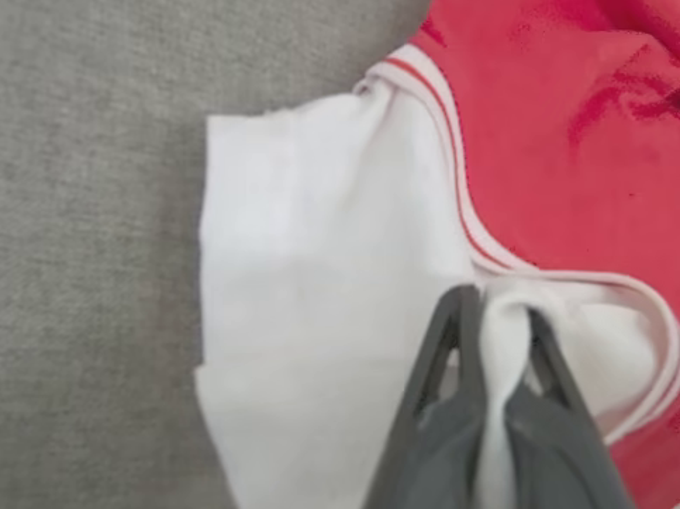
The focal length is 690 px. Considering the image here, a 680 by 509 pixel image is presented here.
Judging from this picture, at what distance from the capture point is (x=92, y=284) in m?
0.14

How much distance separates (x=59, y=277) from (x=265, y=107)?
60 millimetres

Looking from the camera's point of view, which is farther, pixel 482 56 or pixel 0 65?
pixel 482 56

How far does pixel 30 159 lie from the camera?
0.470 feet

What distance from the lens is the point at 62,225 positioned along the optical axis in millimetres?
143

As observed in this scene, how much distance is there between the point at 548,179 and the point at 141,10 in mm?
128

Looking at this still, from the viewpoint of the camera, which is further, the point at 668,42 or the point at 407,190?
the point at 668,42

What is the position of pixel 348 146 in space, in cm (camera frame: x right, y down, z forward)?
(0.2, -2.5, 16.5)

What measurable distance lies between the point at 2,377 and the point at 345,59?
0.361ft

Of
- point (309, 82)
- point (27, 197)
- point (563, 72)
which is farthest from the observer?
point (563, 72)

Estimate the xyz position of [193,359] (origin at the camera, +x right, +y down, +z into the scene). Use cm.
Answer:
(-2.8, 2.1, 15.0)

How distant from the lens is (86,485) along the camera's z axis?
13.7cm

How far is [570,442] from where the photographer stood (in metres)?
0.07

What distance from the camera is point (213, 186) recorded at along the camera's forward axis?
0.15 meters

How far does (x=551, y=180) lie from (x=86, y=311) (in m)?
0.14

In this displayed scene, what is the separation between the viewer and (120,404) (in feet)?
0.47

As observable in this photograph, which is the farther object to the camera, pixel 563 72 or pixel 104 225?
pixel 563 72

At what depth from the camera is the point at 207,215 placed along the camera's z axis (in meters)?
0.15

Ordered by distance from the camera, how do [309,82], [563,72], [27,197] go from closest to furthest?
[27,197] → [309,82] → [563,72]

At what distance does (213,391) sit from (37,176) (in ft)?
0.17

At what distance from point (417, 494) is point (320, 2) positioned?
0.512 feet

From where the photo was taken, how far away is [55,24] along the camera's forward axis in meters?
0.15

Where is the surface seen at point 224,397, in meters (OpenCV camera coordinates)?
(-0.021, 0.027, 0.143)
